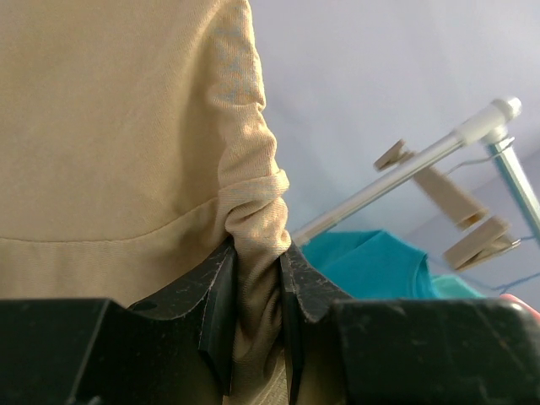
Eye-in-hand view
- distance between the point at x=152, y=213 and the point at x=298, y=195 (m): 0.607
- distance between the point at x=356, y=222 and the point at x=88, y=107 (m): 0.789
- distance between the point at x=371, y=132 and the point at x=238, y=12 (m): 0.608
- the point at x=152, y=213/the point at x=371, y=132 farther from lens: point at x=371, y=132
- less depth (the point at x=88, y=107 vs the point at x=298, y=195): point at x=88, y=107
- nearer the camera, the point at x=269, y=12 or the point at x=356, y=222: point at x=269, y=12
